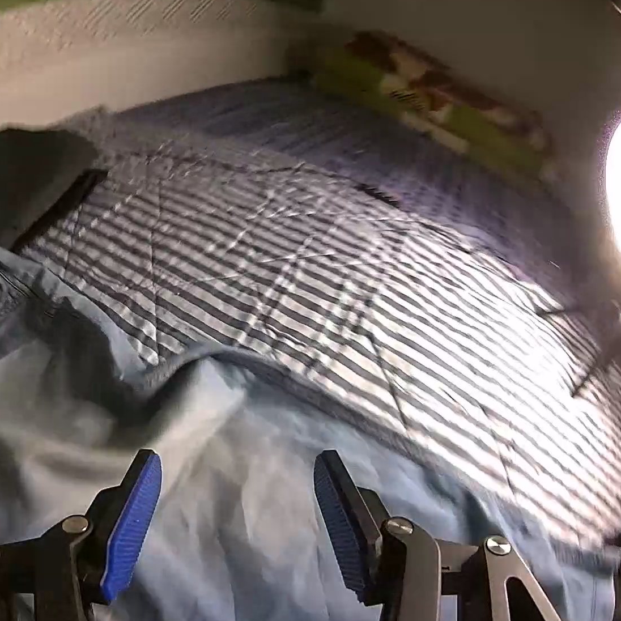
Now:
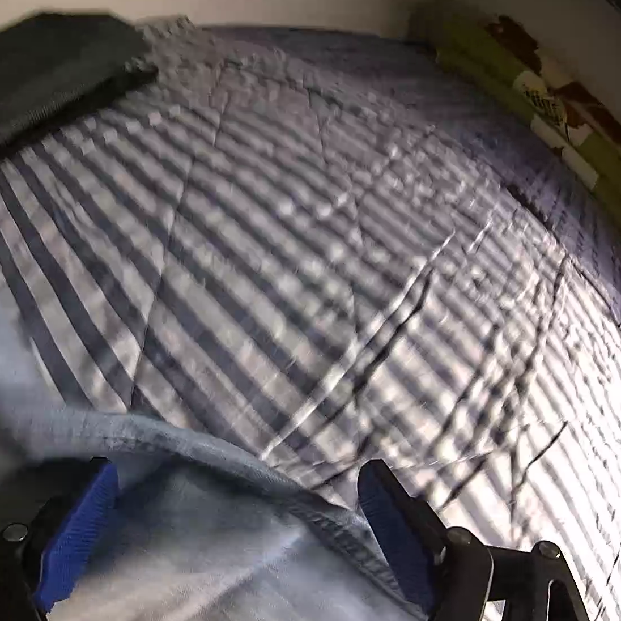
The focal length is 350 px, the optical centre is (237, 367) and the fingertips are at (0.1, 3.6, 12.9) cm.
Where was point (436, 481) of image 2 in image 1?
[321, 353]
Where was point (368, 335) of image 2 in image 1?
[266, 297]
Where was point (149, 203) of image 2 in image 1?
[134, 259]
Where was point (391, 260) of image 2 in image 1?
[273, 259]
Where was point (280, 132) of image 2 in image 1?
[197, 201]
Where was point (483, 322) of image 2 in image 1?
[335, 276]
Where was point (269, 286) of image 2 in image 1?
[210, 288]
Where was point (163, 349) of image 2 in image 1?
[167, 325]
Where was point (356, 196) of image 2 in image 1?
[249, 230]
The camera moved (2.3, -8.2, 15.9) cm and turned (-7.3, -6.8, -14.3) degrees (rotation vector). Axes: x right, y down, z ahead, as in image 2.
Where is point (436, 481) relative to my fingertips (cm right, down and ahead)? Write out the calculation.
In image 1: (321, 353)
Lens distortion: too large to triangulate
Depth ≈ 14.0 cm
Right of the camera ≈ 9.4 cm
Down from the camera ≈ 5.4 cm
Offset = (right, down, depth) − fingertips = (9.4, 5.4, 14.0) − (0.1, 3.6, 12.9) = (9.3, 1.8, 1.1) cm
Between the fingers? no
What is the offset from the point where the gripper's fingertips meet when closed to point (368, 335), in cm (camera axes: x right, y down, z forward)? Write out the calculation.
In image 1: (266, 297)
Lens distortion: small
With the camera's turn undone = (266, 297) rotated by (7.3, 6.8, 14.3) degrees = (333, 263)
Disparity in y = 263 − 335 = -72 px
Pixels from centre = 263 − 367 = -104 px
Depth = (focal length × move down − pixels from centre × move ahead) ÷ disparity = (350 × (-8.2) − (-104) × 15.9) ÷ (-72) = (-2870 − (-1653.6)) ÷ (-72) = -1216.4 ÷ (-72) = 16.9 cm
Right of the camera ≈ 6.7 cm
Down from the camera ≈ -1.6 cm
Offset = (right, down, depth) − fingertips = (6.7, -1.6, 16.9) − (0.1, 3.6, 12.9) = (6.6, -5.2, 4.0) cm
Between the fingers? no
